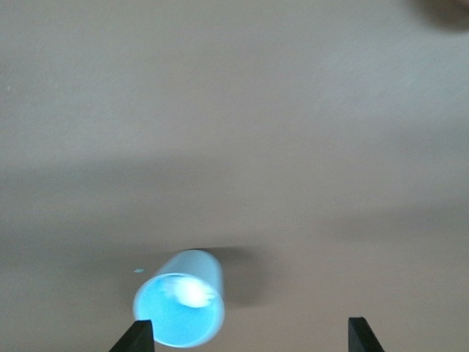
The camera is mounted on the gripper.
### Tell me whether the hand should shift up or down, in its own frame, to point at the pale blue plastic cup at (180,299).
down

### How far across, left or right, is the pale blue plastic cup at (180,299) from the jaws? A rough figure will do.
left: 0.09 m

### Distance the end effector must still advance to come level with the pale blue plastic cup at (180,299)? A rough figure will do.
0.18 m

